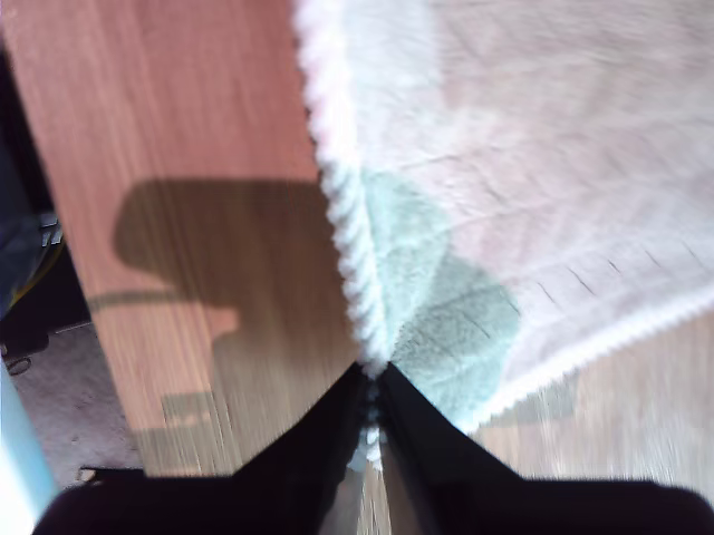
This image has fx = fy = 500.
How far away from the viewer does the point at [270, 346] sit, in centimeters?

15.8

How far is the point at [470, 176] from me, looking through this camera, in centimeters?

16.0

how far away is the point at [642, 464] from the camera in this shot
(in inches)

9.0

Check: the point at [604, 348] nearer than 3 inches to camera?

no

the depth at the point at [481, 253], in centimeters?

16.9

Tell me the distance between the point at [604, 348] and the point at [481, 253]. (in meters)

0.072

